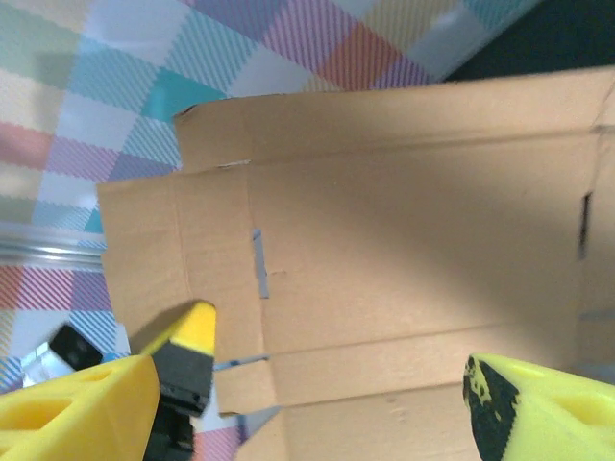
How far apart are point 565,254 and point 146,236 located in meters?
0.342

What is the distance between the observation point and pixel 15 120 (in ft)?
1.606

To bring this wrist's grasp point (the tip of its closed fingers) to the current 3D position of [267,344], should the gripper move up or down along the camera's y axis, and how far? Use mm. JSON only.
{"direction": "down", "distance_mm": 57}

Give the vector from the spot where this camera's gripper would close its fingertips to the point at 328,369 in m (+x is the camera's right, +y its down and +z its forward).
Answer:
(0.020, 0.081, 0.226)

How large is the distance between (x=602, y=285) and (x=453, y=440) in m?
0.190

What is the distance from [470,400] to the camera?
0.091 metres

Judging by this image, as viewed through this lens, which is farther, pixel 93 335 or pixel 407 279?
pixel 93 335

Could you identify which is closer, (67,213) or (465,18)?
(465,18)

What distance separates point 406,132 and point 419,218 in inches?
2.72

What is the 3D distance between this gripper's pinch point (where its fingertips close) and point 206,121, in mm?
206

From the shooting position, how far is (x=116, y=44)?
1.398ft

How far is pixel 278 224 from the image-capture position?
0.945ft

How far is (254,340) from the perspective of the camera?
0.307 meters

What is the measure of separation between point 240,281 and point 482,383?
22.7 cm

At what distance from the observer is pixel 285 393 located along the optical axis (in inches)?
12.59

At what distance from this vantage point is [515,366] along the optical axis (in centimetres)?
8.3

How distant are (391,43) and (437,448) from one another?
46.8 centimetres

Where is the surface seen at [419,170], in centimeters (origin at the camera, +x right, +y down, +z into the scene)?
(9.0, -4.8, 29.2)

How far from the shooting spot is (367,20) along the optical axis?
0.456 meters

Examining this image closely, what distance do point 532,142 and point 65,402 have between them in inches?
13.17

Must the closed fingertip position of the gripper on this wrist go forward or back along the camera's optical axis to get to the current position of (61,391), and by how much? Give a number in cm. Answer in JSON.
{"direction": "back", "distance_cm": 2.0}

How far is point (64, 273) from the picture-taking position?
0.778 meters

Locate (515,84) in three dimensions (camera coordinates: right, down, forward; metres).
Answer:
(0.153, -0.106, 0.269)

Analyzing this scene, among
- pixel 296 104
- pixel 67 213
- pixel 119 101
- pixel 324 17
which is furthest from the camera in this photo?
pixel 67 213

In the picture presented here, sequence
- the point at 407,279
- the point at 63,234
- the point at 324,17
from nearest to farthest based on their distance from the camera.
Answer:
1. the point at 407,279
2. the point at 324,17
3. the point at 63,234

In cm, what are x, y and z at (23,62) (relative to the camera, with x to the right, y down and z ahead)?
(-31.8, -19.2, 42.5)

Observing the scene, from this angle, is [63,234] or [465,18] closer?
[465,18]
